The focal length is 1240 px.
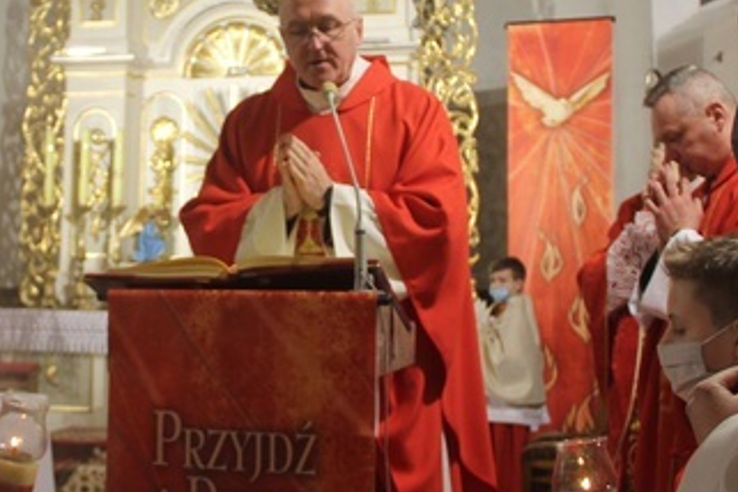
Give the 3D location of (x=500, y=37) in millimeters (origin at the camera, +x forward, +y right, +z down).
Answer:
(11113, 1150, -1851)

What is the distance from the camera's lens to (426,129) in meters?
3.51

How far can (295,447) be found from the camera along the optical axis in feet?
8.21

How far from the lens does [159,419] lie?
255cm

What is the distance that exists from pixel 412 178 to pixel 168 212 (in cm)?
684

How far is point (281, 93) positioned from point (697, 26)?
6664 millimetres

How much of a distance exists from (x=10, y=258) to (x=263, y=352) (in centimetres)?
932

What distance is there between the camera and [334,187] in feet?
9.97

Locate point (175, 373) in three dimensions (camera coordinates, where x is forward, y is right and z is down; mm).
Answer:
(2543, -398, 261)

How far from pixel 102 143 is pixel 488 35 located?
140 inches

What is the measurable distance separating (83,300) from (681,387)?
27.1 feet

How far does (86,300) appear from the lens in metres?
10.0

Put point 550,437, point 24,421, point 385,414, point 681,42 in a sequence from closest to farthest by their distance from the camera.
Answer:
point 24,421, point 385,414, point 550,437, point 681,42

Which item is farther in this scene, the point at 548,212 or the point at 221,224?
the point at 548,212

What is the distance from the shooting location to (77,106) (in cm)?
1029

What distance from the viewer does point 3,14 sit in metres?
11.5

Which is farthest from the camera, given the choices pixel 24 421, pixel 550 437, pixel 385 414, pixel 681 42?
pixel 681 42

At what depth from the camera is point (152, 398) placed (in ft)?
8.37

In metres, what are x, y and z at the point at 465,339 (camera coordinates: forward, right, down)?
(3.31, 0.25, 0.24)

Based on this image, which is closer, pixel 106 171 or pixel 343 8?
pixel 343 8

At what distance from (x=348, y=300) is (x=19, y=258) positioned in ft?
30.6

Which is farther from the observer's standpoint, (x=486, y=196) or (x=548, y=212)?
(x=486, y=196)

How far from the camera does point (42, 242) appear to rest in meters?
10.5
